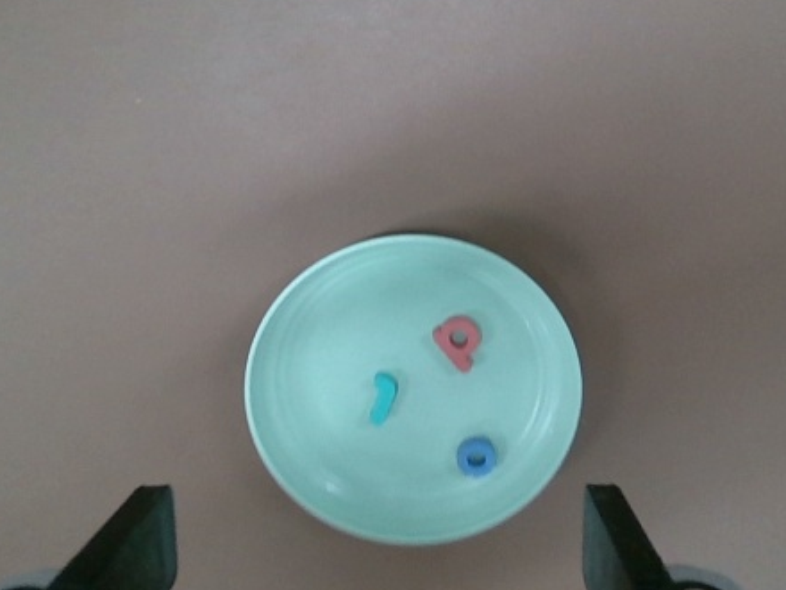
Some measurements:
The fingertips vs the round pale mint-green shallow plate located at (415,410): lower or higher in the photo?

lower

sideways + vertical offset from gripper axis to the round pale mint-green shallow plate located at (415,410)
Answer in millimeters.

4 mm to the right and 67 mm down

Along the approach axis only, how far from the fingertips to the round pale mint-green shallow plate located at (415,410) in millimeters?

~261 mm

